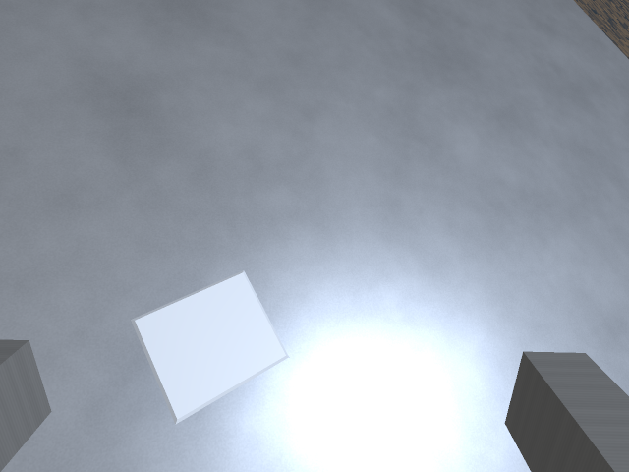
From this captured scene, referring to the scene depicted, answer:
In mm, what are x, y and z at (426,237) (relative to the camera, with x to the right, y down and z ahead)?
(66, 1, 223)

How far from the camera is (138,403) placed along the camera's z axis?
145 mm

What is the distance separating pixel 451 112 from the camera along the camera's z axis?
0.920 feet

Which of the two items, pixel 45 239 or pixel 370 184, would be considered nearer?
pixel 45 239

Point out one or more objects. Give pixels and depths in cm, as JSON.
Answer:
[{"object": "block", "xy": [208, 343], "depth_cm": 11.9}]

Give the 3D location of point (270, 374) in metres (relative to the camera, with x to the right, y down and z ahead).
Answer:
(-0.019, 0.060, 0.164)

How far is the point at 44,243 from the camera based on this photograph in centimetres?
15.8

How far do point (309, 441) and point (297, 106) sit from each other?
0.184 metres

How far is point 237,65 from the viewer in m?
0.234

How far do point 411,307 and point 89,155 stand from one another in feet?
0.581

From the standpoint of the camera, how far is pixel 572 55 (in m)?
0.380

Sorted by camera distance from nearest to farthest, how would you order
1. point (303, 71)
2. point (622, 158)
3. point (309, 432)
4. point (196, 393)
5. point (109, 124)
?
point (196, 393) → point (309, 432) → point (109, 124) → point (303, 71) → point (622, 158)

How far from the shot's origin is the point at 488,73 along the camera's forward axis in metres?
0.319

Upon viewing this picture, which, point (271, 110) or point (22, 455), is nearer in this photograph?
point (22, 455)

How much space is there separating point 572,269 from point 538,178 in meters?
0.072

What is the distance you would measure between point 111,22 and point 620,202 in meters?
0.381

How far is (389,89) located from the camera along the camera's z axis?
10.61 inches

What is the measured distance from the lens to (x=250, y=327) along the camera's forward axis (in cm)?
12.5
